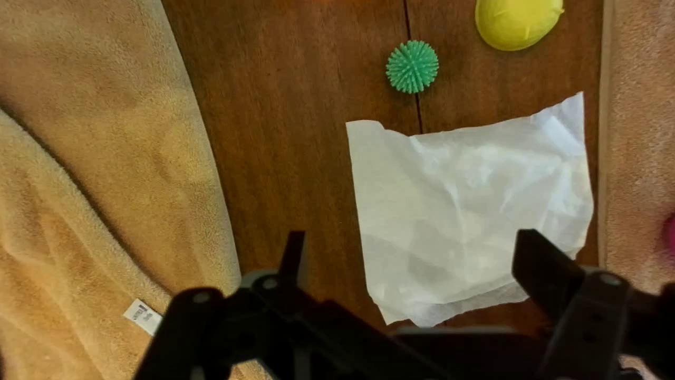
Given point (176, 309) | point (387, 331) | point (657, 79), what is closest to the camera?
point (176, 309)

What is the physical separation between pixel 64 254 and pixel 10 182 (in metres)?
0.083

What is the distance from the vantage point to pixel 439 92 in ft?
1.049

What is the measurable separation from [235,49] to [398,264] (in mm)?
242

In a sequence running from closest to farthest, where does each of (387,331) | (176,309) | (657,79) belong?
1. (176,309)
2. (657,79)
3. (387,331)

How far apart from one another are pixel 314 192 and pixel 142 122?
0.556ft

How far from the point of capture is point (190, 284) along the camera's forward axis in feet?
1.308

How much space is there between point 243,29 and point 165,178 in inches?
6.10

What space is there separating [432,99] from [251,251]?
224mm

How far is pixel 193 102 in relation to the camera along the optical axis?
347mm

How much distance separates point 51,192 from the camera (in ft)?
1.187

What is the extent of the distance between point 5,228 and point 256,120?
0.888ft

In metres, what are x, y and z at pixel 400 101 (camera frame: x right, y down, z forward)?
(0.051, -0.077, 0.326)

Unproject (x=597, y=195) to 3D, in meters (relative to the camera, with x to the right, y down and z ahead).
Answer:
(0.217, 0.002, 0.326)

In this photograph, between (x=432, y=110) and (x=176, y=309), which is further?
(x=432, y=110)

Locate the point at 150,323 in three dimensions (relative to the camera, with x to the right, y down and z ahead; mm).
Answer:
(-198, 137, 404)

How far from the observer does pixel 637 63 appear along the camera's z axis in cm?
29.2

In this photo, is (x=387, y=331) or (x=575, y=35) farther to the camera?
(x=387, y=331)

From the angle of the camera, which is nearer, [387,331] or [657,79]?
[657,79]

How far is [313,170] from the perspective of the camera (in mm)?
354

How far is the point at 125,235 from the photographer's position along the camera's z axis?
38.8 cm

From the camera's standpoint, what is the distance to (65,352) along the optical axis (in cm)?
43.7

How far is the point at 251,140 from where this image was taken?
35.3cm
